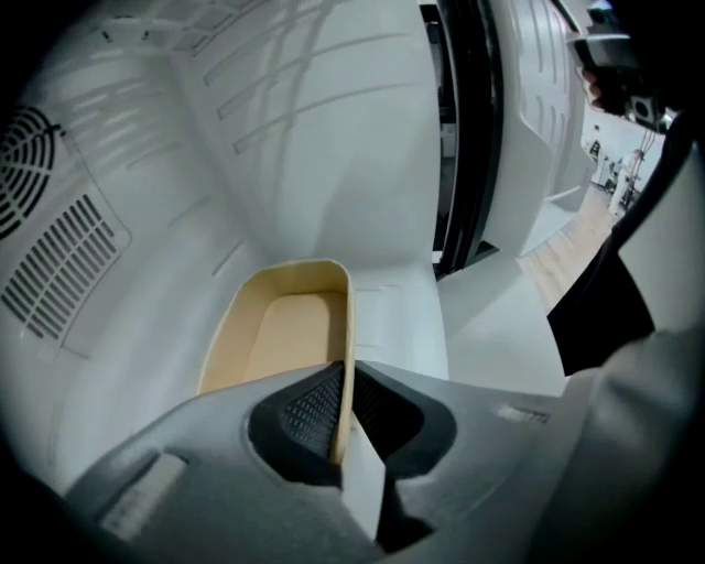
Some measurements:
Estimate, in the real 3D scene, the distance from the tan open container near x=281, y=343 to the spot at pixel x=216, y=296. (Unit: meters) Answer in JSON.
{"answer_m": 0.086}
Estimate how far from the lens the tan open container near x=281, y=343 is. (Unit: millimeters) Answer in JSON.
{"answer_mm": 153}
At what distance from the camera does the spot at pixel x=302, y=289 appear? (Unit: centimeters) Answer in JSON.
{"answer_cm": 16.6}
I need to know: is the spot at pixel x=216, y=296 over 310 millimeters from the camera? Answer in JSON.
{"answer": false}
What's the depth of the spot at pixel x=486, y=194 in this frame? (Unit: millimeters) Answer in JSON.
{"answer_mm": 126}
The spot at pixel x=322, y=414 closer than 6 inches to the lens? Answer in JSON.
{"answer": true}
